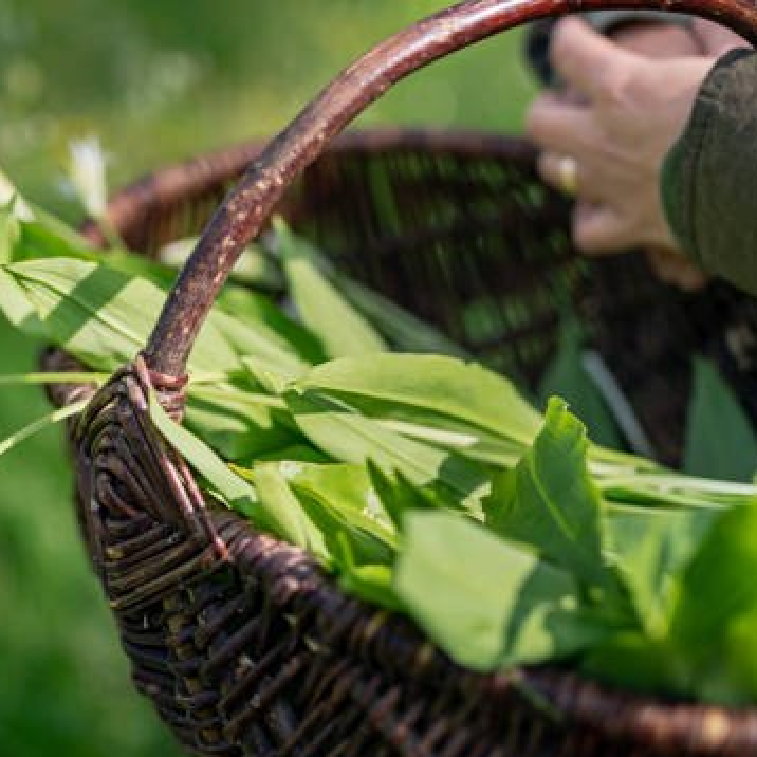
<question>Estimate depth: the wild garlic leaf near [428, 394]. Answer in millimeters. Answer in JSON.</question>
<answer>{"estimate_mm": 734}</answer>
